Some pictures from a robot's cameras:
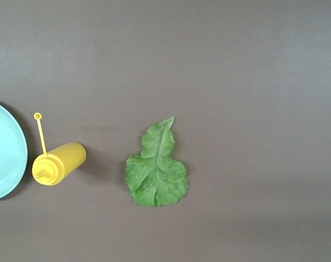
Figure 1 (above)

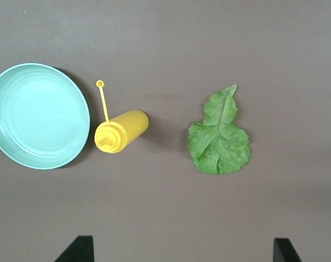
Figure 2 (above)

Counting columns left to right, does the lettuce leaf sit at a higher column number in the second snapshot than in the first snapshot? Yes
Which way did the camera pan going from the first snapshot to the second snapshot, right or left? Left
